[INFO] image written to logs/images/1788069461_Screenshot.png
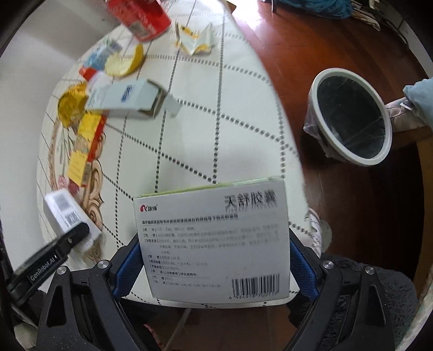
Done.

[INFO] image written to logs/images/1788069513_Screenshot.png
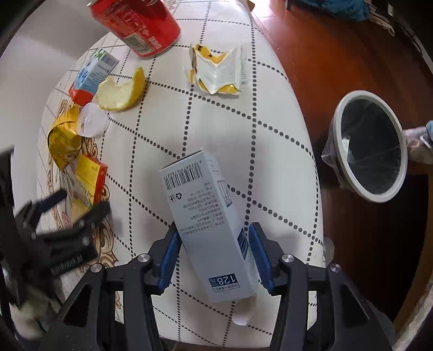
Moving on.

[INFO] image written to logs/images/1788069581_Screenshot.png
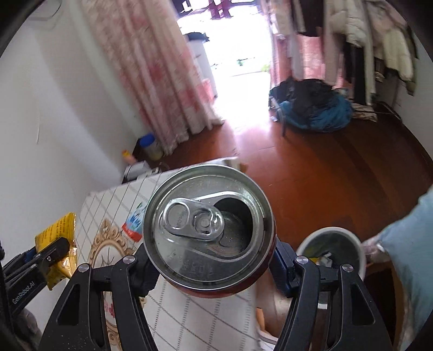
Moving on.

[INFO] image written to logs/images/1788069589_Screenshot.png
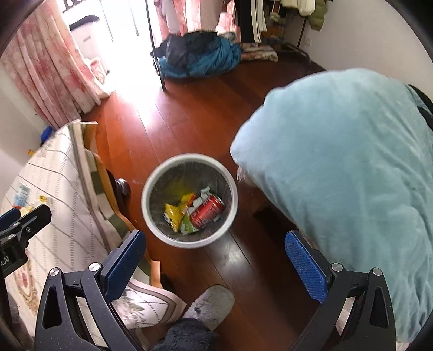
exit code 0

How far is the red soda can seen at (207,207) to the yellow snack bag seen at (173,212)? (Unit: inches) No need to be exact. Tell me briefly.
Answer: Roughly 4 inches.
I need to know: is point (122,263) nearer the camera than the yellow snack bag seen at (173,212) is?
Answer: Yes
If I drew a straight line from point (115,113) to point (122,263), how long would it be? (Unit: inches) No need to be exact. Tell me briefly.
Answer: 48 inches or so.
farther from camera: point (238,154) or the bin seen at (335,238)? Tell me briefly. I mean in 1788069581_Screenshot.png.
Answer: Point (238,154), by depth.
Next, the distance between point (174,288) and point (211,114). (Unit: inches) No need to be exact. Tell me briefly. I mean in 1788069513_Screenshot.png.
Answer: I'd say 7 inches.
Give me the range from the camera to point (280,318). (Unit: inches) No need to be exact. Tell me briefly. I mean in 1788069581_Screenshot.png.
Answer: Estimated at 19 inches.
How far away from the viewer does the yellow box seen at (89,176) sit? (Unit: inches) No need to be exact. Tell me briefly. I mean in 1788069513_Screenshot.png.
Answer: Roughly 7 inches from the viewpoint.
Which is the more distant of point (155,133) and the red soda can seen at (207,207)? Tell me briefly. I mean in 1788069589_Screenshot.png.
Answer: That's point (155,133).
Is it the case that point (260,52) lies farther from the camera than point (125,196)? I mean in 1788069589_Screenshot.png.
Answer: Yes
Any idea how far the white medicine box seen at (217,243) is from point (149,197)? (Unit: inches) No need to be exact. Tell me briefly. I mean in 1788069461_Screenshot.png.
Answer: 2 inches
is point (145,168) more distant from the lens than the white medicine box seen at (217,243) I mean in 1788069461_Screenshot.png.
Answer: Yes
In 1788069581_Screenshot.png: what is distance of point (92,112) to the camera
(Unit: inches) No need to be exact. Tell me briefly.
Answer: Maybe 33 inches.
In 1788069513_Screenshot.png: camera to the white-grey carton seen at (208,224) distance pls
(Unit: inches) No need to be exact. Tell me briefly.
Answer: Depth: 4 inches.
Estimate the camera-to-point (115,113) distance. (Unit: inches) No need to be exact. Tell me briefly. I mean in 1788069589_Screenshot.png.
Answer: Around 37 inches.
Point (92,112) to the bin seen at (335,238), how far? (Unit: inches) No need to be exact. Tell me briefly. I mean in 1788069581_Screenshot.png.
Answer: Best guess: 57 inches.
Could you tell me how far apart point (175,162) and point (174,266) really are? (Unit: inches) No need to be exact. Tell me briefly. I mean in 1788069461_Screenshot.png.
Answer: It comes to 4 inches.
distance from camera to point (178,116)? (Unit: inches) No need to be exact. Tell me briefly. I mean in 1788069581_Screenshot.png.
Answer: Somewhere near 46 inches.
